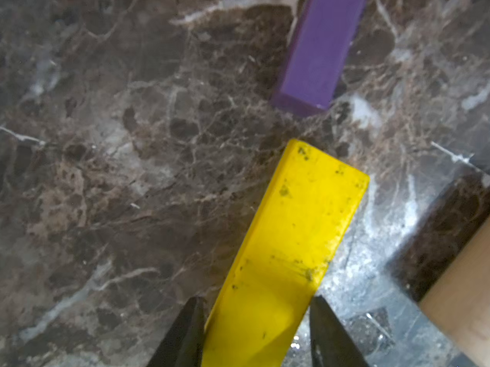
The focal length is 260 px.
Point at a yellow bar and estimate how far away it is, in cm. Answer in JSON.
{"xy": [314, 192], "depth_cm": 8.5}
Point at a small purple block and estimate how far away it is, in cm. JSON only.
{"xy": [296, 99], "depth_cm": 7.1}
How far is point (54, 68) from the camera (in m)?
0.096
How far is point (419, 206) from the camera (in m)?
0.106
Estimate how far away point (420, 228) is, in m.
0.107
